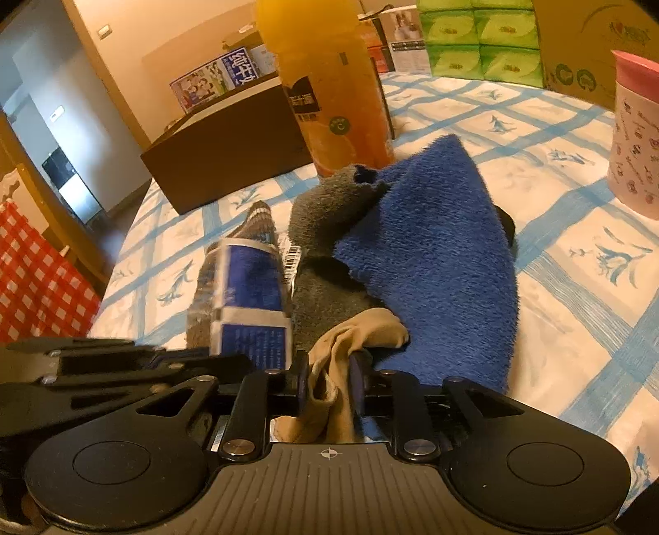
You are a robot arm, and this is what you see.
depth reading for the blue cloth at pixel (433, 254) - 14.1 cm
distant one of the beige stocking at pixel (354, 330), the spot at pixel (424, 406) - The beige stocking at pixel (354, 330)
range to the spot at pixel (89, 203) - 240.8 cm
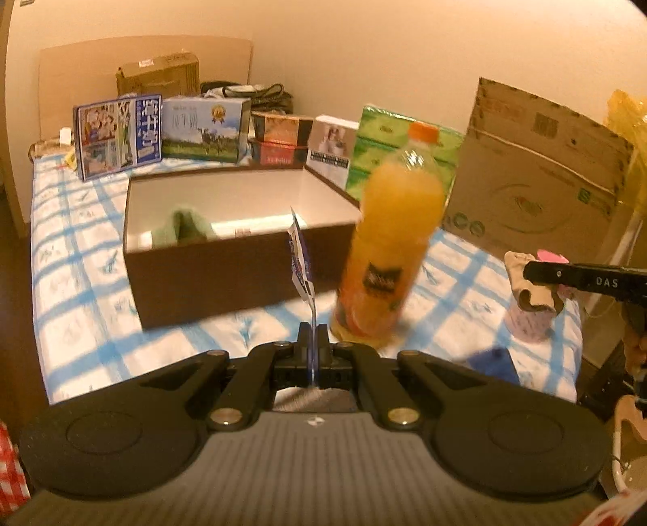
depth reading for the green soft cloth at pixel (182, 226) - 42.5 cm
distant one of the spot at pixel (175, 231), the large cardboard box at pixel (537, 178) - The large cardboard box at pixel (537, 178)
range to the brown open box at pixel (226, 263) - 33.1 cm
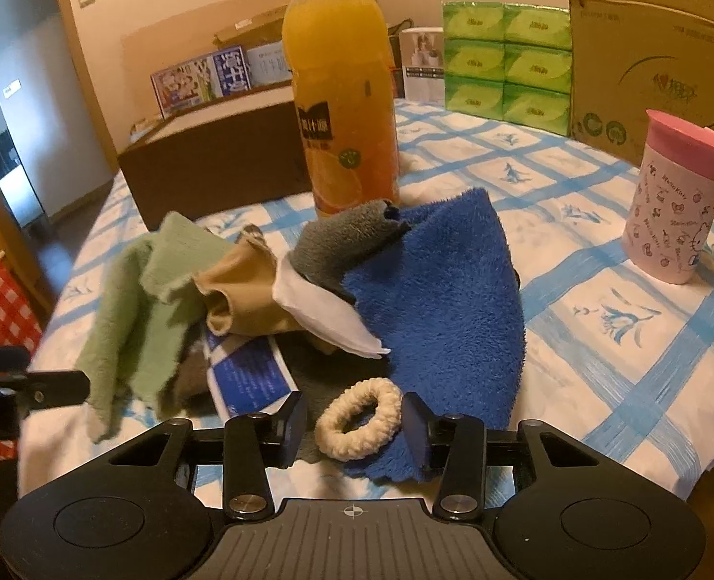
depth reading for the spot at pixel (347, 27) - 22.3 cm
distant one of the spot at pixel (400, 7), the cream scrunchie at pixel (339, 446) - The spot at pixel (400, 7)
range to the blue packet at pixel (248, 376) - 18.5 cm
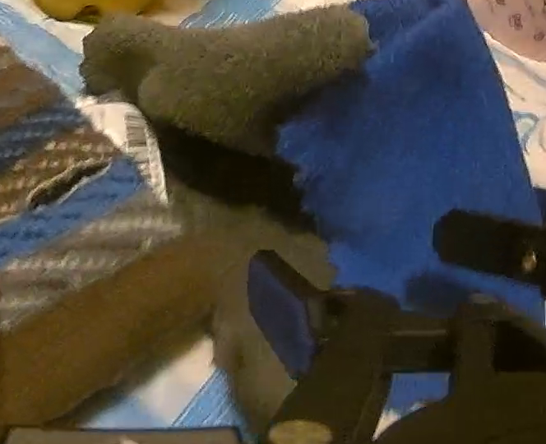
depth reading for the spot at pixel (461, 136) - 22.4 cm
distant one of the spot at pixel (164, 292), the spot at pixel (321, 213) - The spot at pixel (321, 213)
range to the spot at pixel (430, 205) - 22.9 cm
